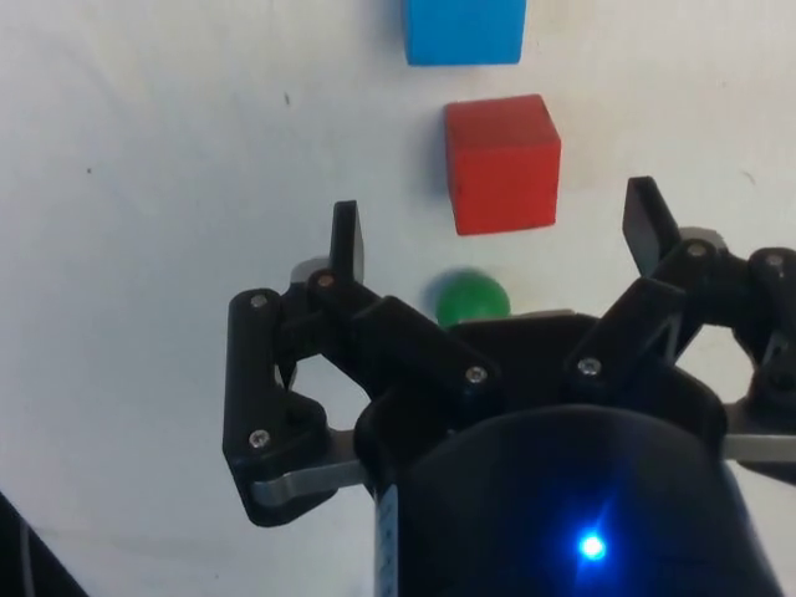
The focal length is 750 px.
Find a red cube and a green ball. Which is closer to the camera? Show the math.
Red cube: at (504, 142), depth ≈ 35.4 cm
Green ball: at (470, 295), depth ≈ 43.6 cm
Comparison: 35.4 < 43.6
Closer to the camera: red cube
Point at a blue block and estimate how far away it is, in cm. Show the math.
Position in the image: (449, 31)
Edges: (404, 32), (522, 32)
Size in pixels = 522 - 404 = 118 px
Real size ≈ 4.9 cm
Distance from the camera = focal length * real size / size in pixels = 750 * 4.9 / 118 = 31.1 cm
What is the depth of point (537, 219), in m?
0.376
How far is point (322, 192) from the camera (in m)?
0.417
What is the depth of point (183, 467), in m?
0.569
